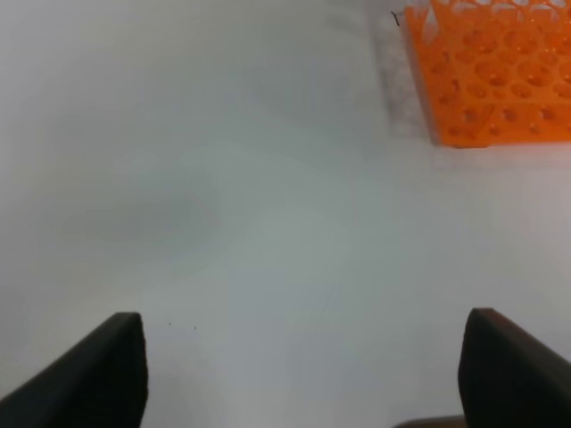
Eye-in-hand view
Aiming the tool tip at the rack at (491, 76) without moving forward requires 15 centimetres to the right and 1 centimetre up.
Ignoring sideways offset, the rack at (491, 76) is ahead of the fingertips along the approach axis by 32 centimetres.
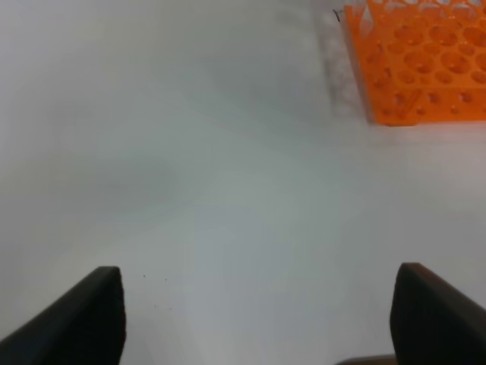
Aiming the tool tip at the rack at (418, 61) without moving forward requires 15 centimetres to the right and 1 centimetre up.
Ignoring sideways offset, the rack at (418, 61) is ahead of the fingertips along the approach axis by 33 centimetres.
